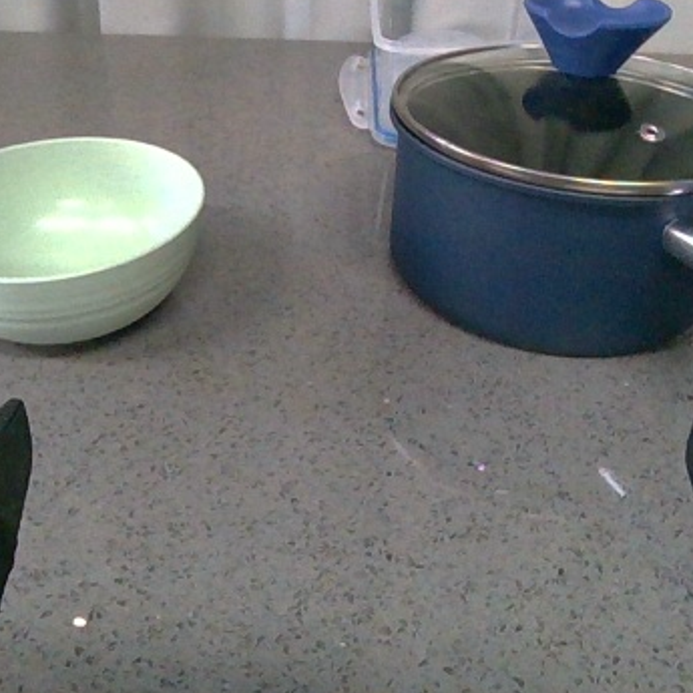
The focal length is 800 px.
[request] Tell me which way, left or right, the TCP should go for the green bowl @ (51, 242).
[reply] left
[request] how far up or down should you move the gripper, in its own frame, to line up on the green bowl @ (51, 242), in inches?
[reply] down by 5.6
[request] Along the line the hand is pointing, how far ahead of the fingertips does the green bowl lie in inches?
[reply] 11.4
